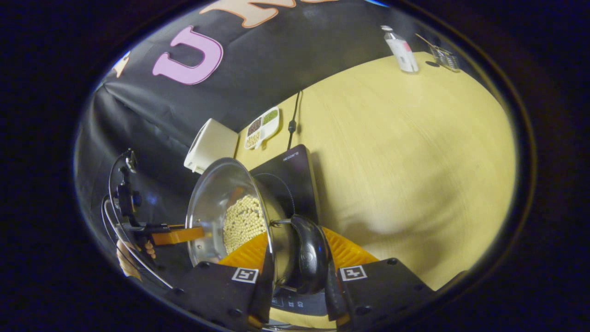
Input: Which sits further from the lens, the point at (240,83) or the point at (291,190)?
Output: point at (240,83)
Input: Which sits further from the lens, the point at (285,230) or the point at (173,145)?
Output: point at (173,145)
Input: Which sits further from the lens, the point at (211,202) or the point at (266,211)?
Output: point at (211,202)
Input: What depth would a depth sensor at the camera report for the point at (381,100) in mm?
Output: 262
